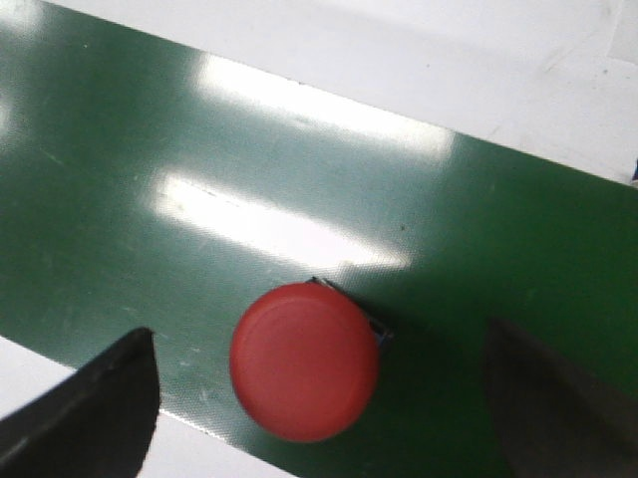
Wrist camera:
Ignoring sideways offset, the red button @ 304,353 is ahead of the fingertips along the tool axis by 0.8 cm.
